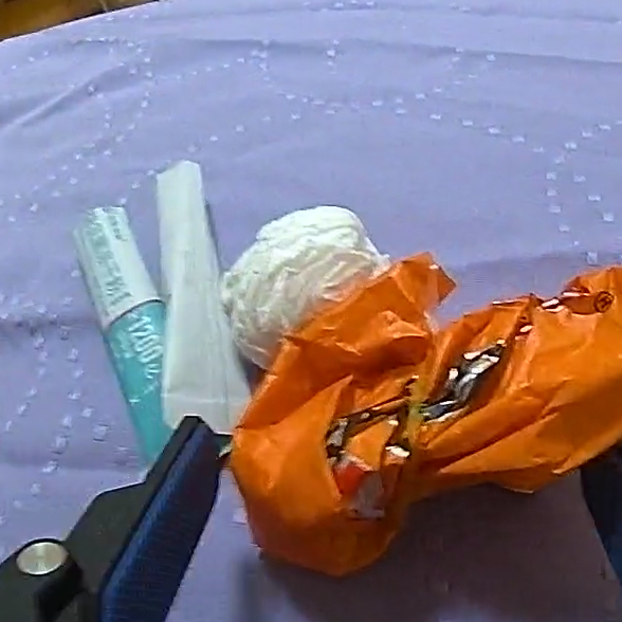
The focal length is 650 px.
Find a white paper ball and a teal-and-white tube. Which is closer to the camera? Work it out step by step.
White paper ball: at (299, 275), depth: about 13.1 cm
Teal-and-white tube: at (125, 310), depth: about 16.5 cm
Comparison: 13.1 < 16.5
Closer: white paper ball
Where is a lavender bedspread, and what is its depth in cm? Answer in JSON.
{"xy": [506, 109], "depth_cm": 21.8}
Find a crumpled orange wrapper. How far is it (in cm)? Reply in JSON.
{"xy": [454, 416], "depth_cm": 10.3}
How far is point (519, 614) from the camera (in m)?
0.114
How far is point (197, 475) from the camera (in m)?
0.106
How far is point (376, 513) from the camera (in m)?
0.099
